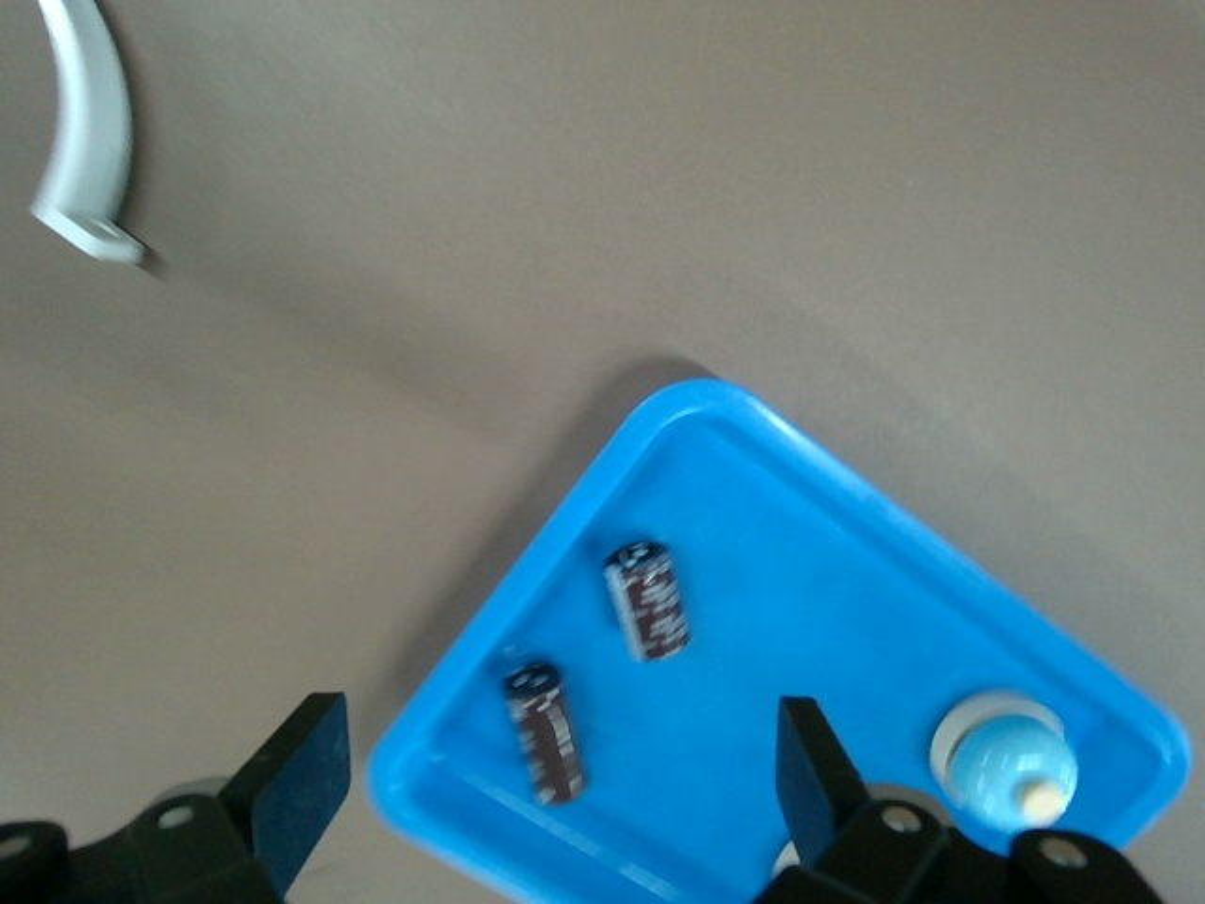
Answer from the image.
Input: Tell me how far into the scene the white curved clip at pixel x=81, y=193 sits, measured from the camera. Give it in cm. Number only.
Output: 27.7
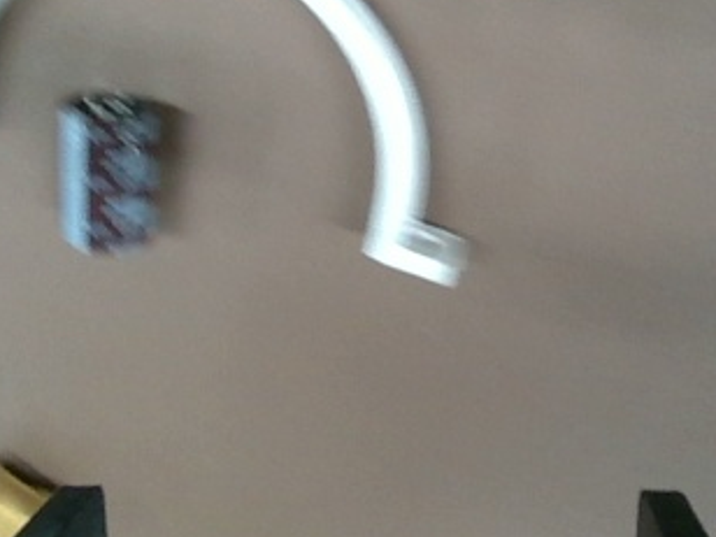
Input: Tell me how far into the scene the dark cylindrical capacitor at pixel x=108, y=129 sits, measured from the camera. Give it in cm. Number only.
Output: 28.7
